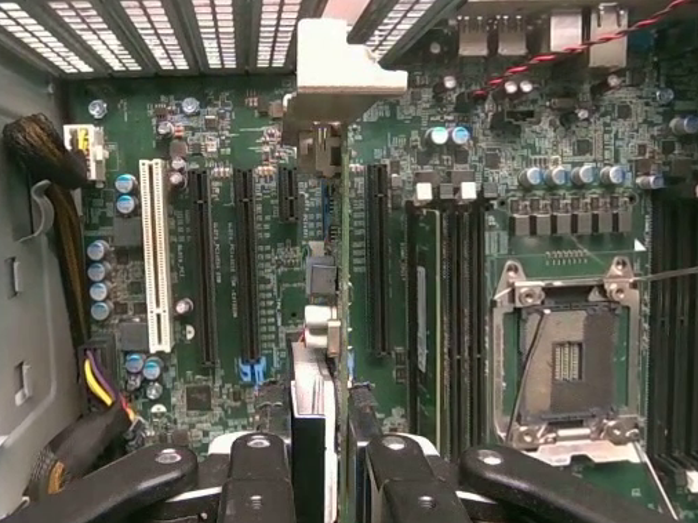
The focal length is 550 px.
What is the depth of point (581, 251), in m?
0.265
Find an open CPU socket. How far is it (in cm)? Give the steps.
Location: (569, 363)
Opposite edges: (564, 278), (566, 462)
Size in pixels = √((566 − 564)² + (462 − 278)²) = 184 px
Real size ≈ 8.9 cm
Depth = focal length × real size / size in pixels = 550 × 8.9 / 184 = 26.6 cm
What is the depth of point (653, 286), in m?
0.268
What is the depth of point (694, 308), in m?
0.271
